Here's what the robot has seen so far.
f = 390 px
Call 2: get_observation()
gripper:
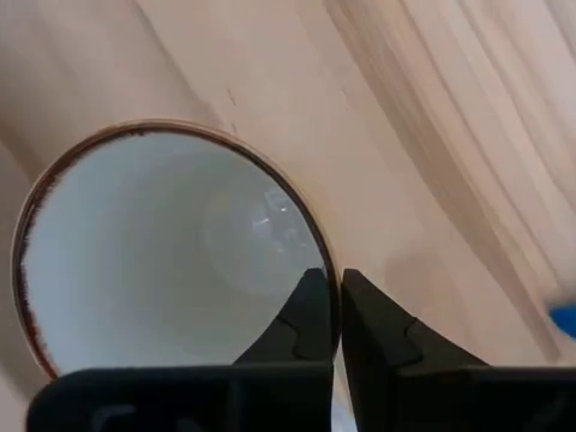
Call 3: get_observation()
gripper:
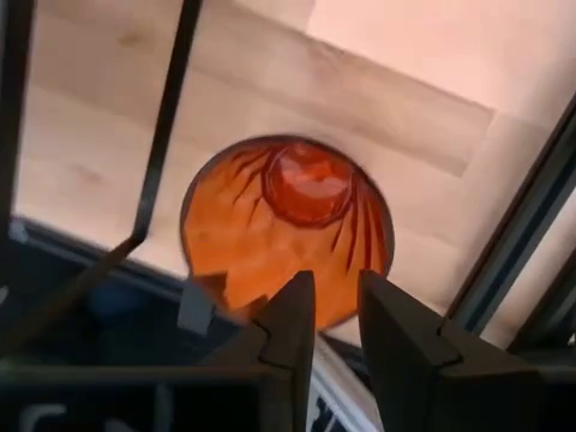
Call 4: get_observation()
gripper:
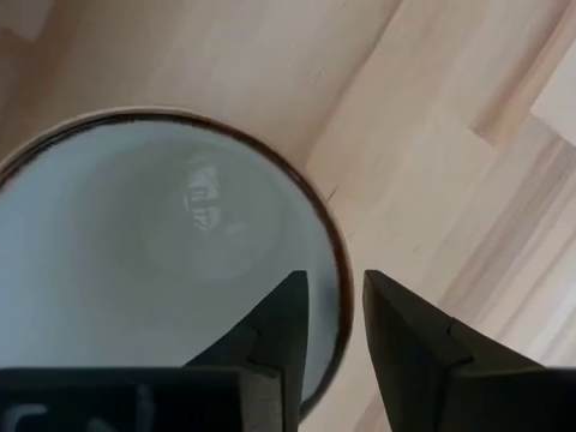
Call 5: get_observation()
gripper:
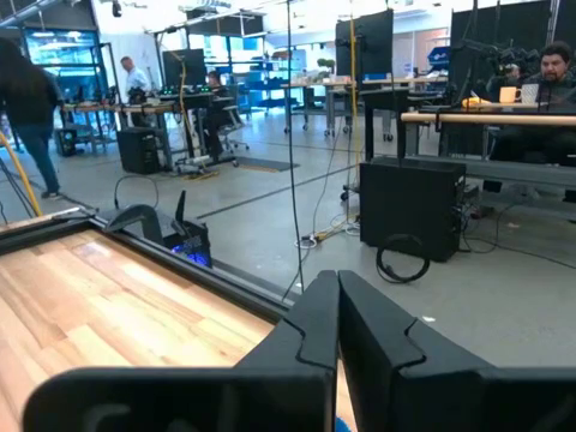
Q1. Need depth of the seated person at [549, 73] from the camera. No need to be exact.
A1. Approximately 234 cm

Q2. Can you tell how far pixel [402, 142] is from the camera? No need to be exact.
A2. Approximately 284 cm

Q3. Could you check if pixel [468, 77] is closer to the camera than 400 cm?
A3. Yes

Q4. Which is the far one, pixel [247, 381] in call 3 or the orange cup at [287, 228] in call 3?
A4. The orange cup at [287, 228] in call 3

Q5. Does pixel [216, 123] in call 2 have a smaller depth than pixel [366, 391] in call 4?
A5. No

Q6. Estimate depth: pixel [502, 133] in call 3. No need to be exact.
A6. Approximately 24 cm

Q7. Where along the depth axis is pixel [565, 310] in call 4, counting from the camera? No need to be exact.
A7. Approximately 24 cm

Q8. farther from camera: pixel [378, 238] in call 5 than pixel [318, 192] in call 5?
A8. No

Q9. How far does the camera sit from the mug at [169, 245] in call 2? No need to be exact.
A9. Approximately 16 cm

